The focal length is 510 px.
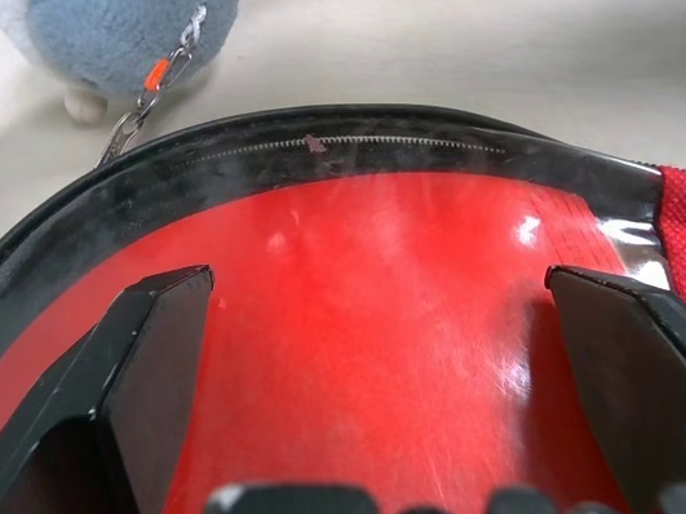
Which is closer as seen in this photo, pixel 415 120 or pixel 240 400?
pixel 240 400

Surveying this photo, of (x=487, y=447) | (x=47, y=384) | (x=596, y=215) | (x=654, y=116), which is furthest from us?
(x=654, y=116)

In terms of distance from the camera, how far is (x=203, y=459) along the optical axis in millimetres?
91

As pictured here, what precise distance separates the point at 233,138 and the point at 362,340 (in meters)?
0.064

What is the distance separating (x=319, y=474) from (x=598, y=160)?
9.8 centimetres

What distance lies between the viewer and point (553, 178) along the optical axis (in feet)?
0.419

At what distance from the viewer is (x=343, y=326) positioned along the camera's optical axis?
10.7cm

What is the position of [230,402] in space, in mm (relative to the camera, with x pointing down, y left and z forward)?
(28, 21, 98)

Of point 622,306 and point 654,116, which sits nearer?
point 622,306

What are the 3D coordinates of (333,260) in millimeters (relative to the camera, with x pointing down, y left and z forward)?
(1, 2, 118)

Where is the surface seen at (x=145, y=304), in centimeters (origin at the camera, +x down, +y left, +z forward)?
(0.7, 2.9, 7.5)

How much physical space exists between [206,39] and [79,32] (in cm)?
3.7

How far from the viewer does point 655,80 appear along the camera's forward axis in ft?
0.599

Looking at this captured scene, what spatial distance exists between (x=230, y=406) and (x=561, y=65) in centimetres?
17.3

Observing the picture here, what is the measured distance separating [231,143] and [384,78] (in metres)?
0.080

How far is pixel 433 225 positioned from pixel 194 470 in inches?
2.91

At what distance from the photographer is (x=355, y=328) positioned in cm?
10.7

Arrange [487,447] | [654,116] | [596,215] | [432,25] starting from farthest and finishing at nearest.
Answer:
[432,25]
[654,116]
[596,215]
[487,447]

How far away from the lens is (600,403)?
0.086 meters

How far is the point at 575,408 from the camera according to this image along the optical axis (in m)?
0.093

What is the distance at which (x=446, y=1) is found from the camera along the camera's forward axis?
0.227 metres

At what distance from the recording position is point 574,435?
9.0 cm

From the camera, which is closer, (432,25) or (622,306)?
(622,306)
